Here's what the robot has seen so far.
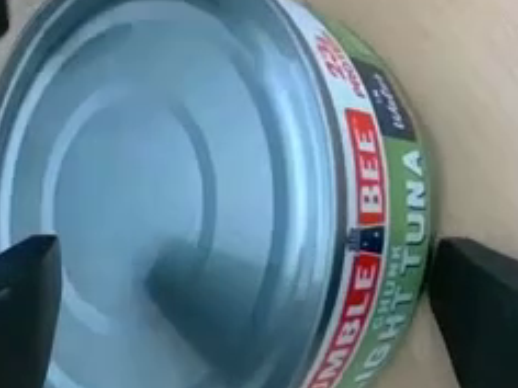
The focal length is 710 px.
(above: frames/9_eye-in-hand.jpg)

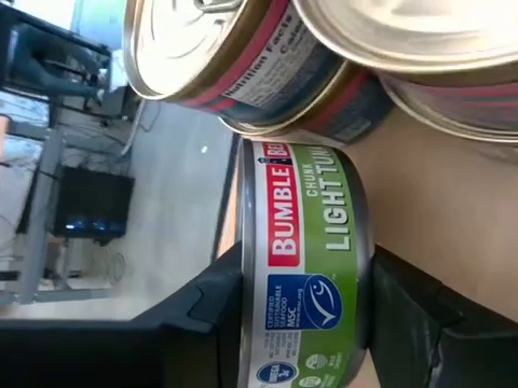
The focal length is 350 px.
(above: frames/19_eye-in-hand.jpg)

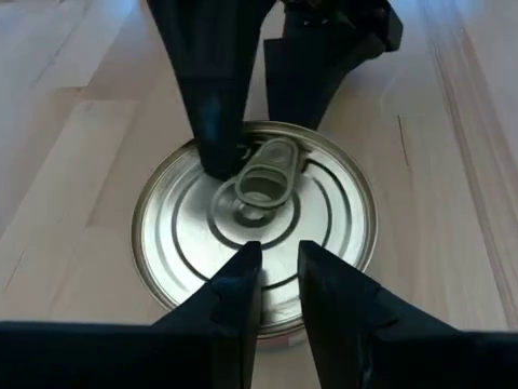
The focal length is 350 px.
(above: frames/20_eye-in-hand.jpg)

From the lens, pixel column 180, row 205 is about 0.123m away.
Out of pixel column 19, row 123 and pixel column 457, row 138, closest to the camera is pixel column 457, row 138.
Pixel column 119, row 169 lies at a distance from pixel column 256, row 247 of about 0.104m.
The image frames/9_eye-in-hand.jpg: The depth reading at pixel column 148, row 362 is 0.107m.
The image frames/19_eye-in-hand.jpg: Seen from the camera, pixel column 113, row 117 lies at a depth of 2.640m.
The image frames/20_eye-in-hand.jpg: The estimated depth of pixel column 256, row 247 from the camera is 0.099m.
